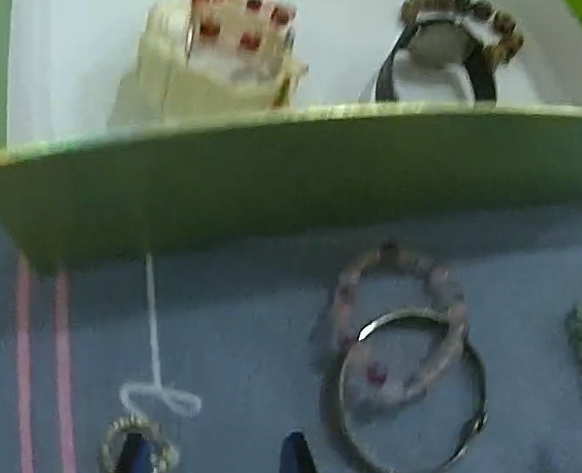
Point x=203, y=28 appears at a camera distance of 19 centimetres.
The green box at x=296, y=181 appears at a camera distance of 15 centimetres.
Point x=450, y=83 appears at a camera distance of 24 centimetres.
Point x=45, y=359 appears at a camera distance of 15 centimetres.
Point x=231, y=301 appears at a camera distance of 18 centimetres.
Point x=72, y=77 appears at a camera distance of 20 centimetres.
